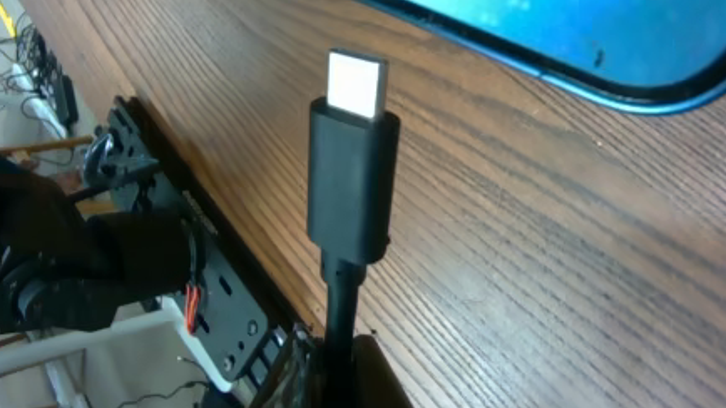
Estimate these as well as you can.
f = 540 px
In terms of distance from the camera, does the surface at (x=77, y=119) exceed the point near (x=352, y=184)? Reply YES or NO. YES
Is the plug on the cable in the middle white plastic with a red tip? No, the plug has a black housing with a silver metal tip.
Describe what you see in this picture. A black cable with a metal-tipped connector is held above a brown wood-grain table, with a shiny blue object with a dark edge at the top right and black robotic equipment with wires at the left.
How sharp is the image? Slightly soft and blurry
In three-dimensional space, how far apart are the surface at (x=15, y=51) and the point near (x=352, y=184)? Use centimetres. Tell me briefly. Roughly 292cm in a straight line.
